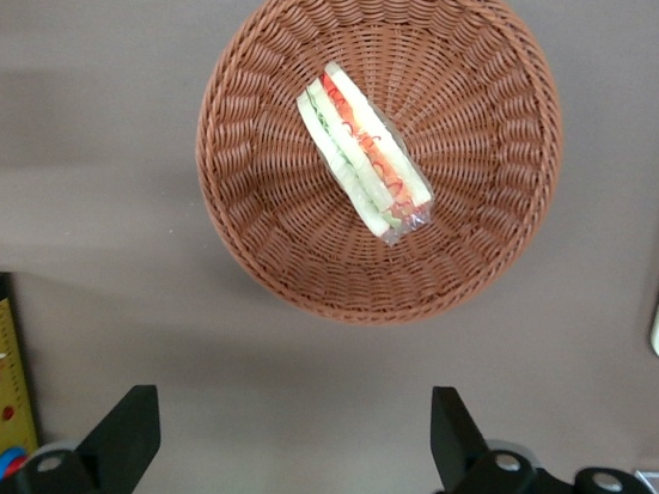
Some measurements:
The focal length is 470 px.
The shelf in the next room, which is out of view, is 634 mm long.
Operator: Estimate how far the basket at (x=474, y=238) lies from pixel (x=330, y=53) in the physical scene.
Robot: Roughly 206 mm.
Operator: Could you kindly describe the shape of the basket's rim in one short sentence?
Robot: The basket's rim is round.
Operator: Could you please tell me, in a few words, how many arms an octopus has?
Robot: Eight arms
Operator: Please give distance of pixel (x=18, y=386) from the sandwich at (x=364, y=152).
Robot: Estimated: 443 mm.
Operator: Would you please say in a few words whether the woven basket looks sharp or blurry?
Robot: Fairly sharp
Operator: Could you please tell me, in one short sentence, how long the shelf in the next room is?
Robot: The shelf in the next room is 634 mm long.
Operator: The sandwich at (x=364, y=152) or the basket at (x=474, y=238), farther from camera?
Robot: The basket is the farther one.
Operator: What's the camera's distance to pixel (x=87, y=151)?
Robot: I'd say 432 mm.
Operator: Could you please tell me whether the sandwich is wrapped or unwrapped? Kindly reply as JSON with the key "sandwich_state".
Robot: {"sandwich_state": "wrapped"}
